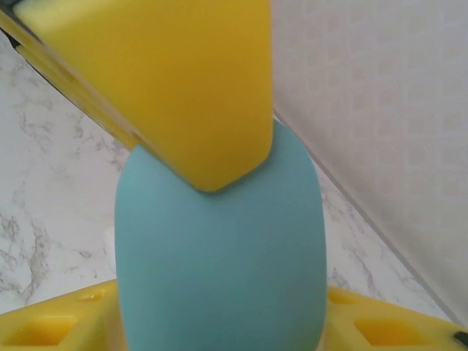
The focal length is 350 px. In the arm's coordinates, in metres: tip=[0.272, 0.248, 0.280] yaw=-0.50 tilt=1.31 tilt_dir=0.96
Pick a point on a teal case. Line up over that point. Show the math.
Teal case: at (222, 270)
Going straight down, the gripper lands at: (220, 292)
Gap right in the image: about -0.011 m
Gap up in the image: about -0.011 m (measured in the arm's xy plane; from this camera angle, the point appears above the landing spot)
Image right, in the arm's axes = (cos(yaw), sin(yaw)) = (cos(-0.50), sin(-0.50)) = (0.878, -0.479)
Image up, in the arm's axes = (-sin(yaw), cos(yaw)) = (0.479, 0.878)
Move = gap right * image right + gap up * image up = -0.011 * (0.878, -0.479) + (-0.011) * (0.479, 0.878) = (-0.015, -0.004) m
New position = tip + move = (0.272, 0.248) + (-0.015, -0.004) = (0.257, 0.244) m
Distance to move = sqrt((-0.015)^2 + (-0.004)^2) = 0.016 m
Lined up to begin with (within 0.02 m)? 0.016 < 0.02, so yes
